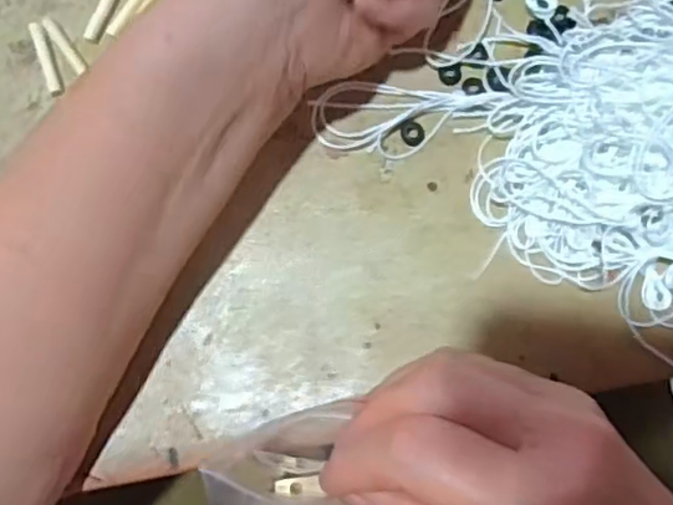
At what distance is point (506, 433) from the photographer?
210mm

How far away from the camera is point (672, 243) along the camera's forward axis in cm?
29.9

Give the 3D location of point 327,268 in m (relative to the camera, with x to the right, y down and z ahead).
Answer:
(-0.002, 0.007, 0.312)

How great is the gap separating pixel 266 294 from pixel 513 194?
109 millimetres

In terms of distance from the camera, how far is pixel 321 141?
0.319 metres

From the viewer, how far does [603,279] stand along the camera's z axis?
30.1 centimetres

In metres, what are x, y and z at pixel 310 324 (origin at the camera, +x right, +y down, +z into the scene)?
(-0.010, 0.029, 0.308)

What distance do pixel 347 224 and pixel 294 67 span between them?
0.076 meters

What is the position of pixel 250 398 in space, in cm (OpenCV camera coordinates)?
(-3.3, 5.9, 30.4)

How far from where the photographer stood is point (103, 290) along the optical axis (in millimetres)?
254

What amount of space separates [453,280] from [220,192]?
105mm

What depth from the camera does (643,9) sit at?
29.4 cm

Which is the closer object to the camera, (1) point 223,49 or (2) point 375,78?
(1) point 223,49

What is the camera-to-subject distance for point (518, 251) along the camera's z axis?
0.308 metres

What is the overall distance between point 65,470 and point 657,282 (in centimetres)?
24.3

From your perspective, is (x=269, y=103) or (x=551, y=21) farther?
(x=551, y=21)

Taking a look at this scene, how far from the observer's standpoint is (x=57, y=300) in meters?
0.250

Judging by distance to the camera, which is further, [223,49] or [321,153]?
[321,153]

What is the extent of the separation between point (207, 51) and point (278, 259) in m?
0.096

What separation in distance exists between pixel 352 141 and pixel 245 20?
8.3cm

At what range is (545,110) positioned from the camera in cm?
29.8
